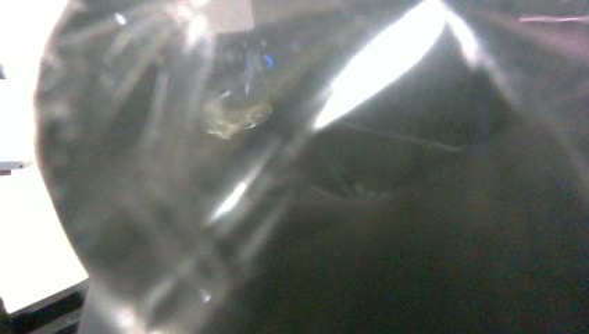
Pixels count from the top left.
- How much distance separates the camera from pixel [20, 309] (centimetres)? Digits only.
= 39.6
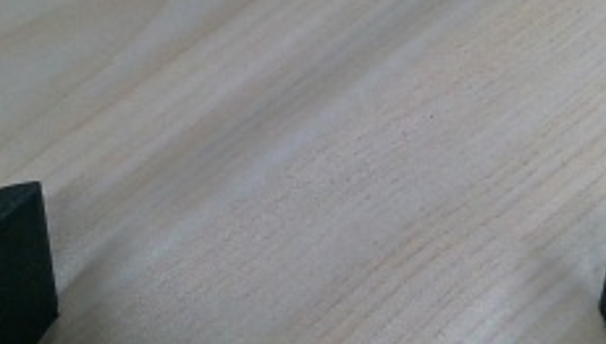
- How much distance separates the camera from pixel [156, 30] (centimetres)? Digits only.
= 17.5
